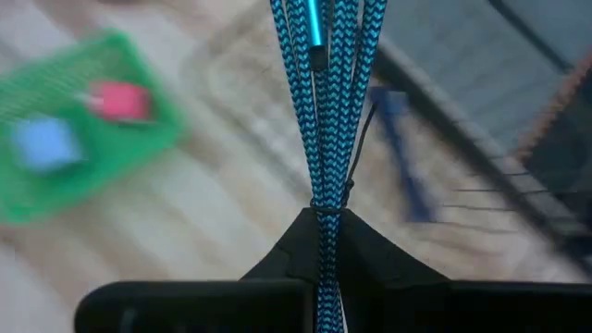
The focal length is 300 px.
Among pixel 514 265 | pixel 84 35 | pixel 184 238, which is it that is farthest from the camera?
pixel 514 265

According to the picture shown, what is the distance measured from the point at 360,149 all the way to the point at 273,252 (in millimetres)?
285

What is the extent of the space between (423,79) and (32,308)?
0.47 meters

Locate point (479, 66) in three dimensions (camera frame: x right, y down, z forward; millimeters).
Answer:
(234, -132, 382)

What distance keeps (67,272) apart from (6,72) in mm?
212

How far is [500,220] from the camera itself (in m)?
0.35

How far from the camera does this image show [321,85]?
0.09 metres

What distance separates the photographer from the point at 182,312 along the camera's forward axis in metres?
0.04

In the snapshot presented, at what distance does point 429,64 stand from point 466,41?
2.80 inches

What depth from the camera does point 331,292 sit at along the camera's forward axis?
0.09 m

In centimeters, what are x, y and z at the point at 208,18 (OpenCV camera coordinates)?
(-10.3, -17.6, 34.7)

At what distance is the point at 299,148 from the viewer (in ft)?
1.09

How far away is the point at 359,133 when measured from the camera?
348mm

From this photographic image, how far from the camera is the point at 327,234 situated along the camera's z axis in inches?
3.66

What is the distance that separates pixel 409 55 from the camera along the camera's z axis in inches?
14.25

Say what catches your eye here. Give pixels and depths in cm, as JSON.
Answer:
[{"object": "slim teal stick", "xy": [314, 33], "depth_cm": 8.1}, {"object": "slim dark-blue stick", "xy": [403, 158], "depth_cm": 35.1}]

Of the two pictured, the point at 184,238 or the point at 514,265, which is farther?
the point at 514,265

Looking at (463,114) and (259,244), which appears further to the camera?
(463,114)
